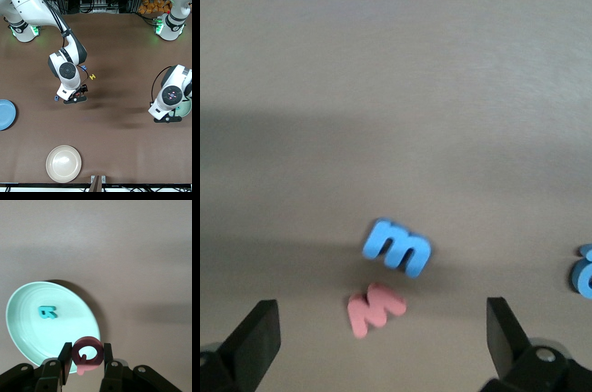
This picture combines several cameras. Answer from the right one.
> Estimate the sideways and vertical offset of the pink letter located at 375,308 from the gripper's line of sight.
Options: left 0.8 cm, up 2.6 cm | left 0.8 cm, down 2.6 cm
left 0.8 cm, down 2.6 cm
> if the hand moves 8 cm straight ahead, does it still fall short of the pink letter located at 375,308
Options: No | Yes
No
